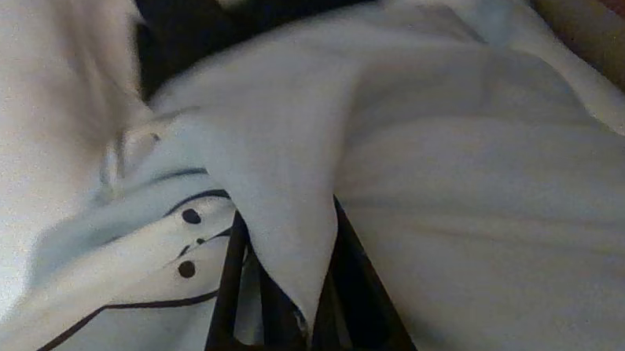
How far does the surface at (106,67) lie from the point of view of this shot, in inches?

Depth: 32.0 in.

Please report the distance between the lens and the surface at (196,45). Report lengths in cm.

The camera is 71.2 cm from the surface at (196,45).

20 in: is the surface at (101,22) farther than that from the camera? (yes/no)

Yes.

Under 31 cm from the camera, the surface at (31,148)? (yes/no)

No.

